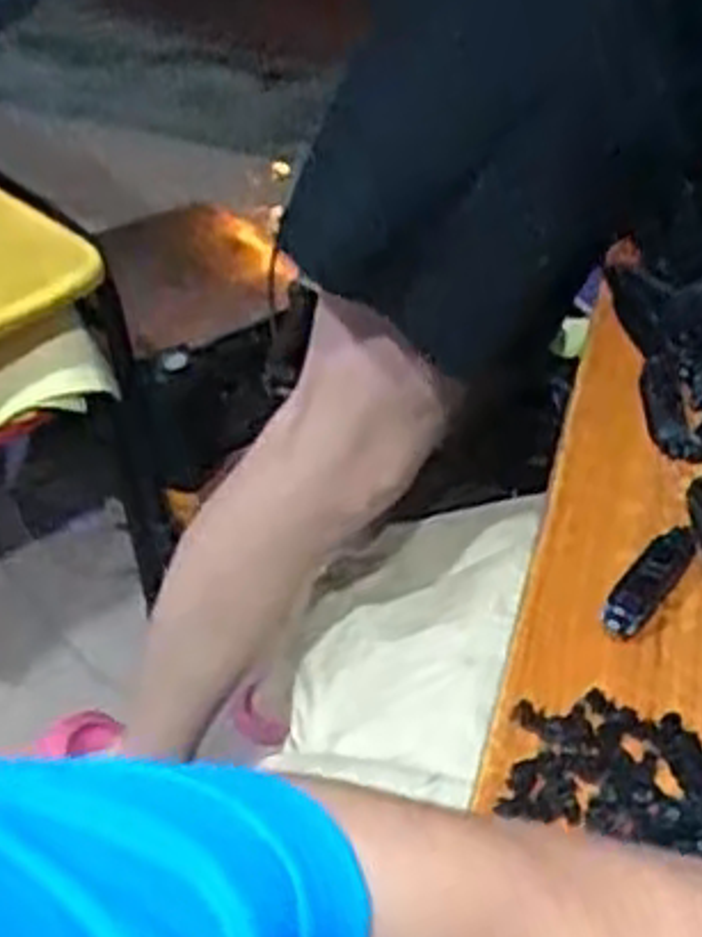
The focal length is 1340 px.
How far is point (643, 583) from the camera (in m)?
0.60
